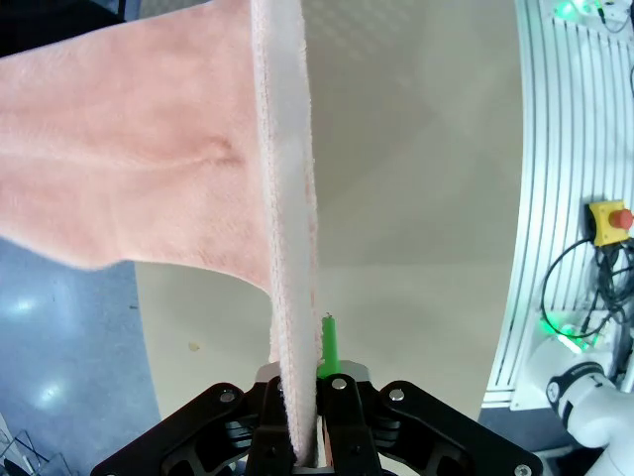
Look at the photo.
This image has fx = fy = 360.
What's the range from the camera to pixel x=107, y=420? 184.4cm
Depth of pixel x=19, y=254 from the viewer? 168.9cm
depth of pixel x=415, y=106 45.2cm
How far into the scene is pixel x=593, y=36, counting from the camera? 48.7cm
Let me know whether pixel x=541, y=142 is farther from the camera than 80cm. Write 1 for yes and 0 for no. 0
Could you estimate how far pixel x=603, y=414 is from the camera? 38.5cm
